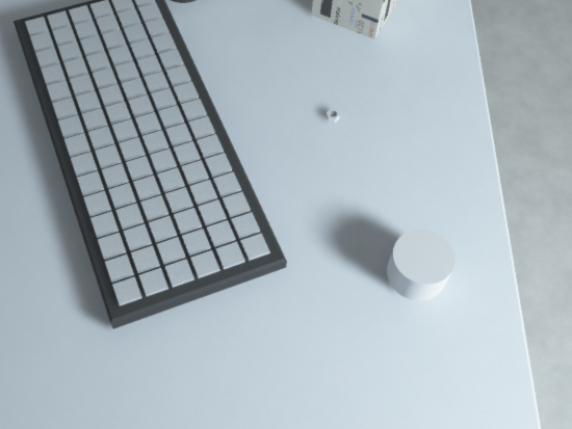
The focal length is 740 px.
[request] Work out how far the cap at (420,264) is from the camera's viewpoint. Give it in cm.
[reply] roughly 51.6 centimeters
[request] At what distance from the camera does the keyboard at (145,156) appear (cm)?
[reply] roughly 56.5 centimeters
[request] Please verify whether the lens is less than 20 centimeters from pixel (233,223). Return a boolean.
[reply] false
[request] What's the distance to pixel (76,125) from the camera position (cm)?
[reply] roughly 57.8 centimeters
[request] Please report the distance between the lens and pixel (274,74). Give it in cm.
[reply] roughly 63.4 centimeters
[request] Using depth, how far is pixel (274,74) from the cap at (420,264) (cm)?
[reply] roughly 22.0 centimeters
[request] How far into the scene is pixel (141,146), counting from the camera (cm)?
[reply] roughly 57.0 centimeters
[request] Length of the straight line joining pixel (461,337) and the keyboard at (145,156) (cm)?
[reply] roughly 26.8 centimeters
